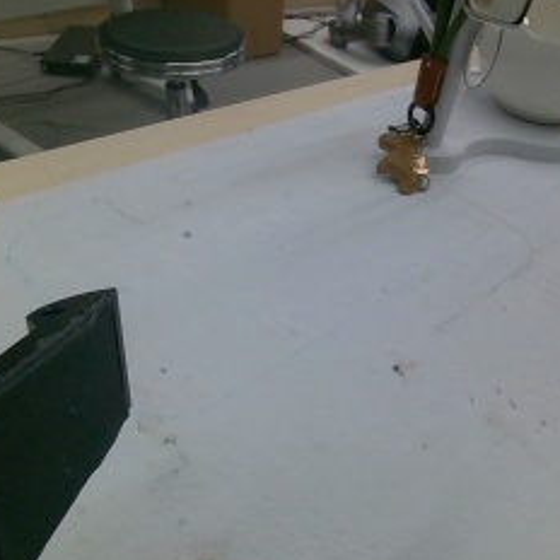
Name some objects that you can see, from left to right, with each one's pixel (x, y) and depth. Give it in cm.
- round black stool: [179, 49], 105.7 cm
- brown animal figurine: [404, 160], 40.4 cm

